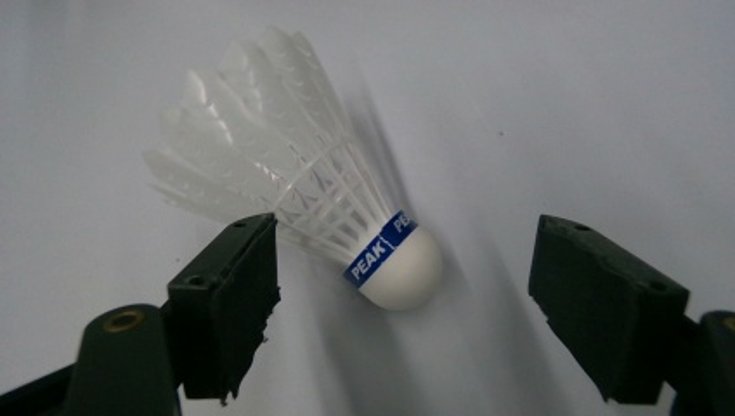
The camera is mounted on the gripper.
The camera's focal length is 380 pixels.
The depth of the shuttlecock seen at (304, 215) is 97 millimeters.
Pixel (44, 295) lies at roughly 136 millimeters from the camera.
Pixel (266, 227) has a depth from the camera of 87 millimeters.
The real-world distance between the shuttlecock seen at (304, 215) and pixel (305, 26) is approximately 115 millimeters.
